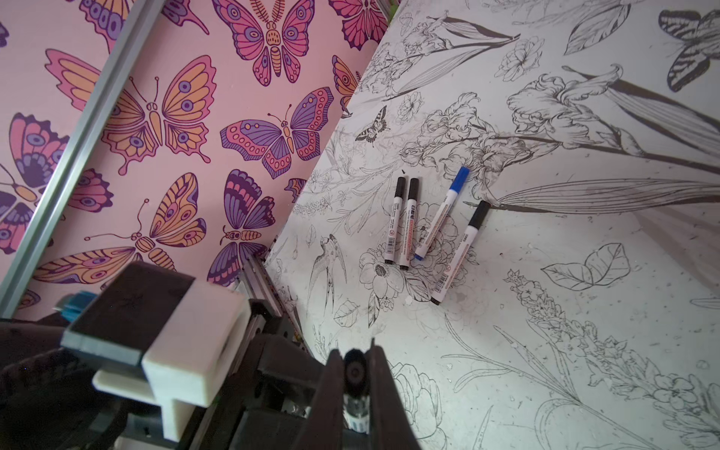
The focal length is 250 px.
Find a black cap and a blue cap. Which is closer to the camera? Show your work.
Black cap: at (481, 211), depth ≈ 31.8 cm
Blue cap: at (458, 182), depth ≈ 35.2 cm
Compare the depths: 31.8 < 35.2
Answer: black cap
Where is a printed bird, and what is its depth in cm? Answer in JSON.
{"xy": [328, 242], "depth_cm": 51.0}
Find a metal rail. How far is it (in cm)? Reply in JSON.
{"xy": [96, 120], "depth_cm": 43.3}
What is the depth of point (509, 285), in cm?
28.2
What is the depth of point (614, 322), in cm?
22.2
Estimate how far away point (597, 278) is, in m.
0.238
